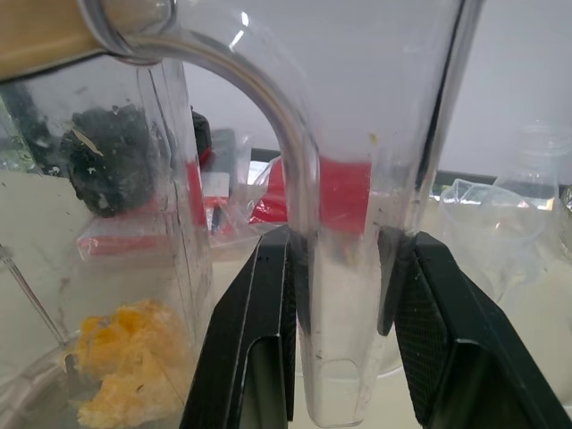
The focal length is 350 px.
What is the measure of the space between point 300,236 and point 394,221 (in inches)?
0.78

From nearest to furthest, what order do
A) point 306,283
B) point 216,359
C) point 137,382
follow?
point 216,359 < point 306,283 < point 137,382

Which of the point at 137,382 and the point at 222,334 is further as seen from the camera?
the point at 137,382

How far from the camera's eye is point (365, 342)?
91 millimetres

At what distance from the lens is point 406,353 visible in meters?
0.08

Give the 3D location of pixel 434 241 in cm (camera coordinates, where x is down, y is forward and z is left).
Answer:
(0.6, 7.8, -3.4)

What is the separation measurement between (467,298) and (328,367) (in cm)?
4.8

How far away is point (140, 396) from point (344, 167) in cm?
12.5

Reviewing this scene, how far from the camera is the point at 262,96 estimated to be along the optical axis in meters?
0.07

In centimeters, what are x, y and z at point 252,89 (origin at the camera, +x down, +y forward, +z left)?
(-2.3, 6.4, 0.6)

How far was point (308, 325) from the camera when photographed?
0.292ft

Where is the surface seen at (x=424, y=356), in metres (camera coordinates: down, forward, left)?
(0.027, 0.066, -0.027)

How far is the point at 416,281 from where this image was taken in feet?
0.23

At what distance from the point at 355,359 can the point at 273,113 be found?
2.69 inches

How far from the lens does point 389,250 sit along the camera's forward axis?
0.07 metres

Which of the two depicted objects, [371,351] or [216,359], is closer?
[216,359]

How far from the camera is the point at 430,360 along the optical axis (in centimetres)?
6.3

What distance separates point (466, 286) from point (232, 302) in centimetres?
4.4

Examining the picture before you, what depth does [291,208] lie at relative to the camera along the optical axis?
0.08 m

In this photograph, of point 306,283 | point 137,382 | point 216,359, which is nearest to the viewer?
point 216,359

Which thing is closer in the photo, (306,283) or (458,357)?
(458,357)

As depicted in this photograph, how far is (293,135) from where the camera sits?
2.63 inches

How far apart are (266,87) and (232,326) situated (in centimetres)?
4.3
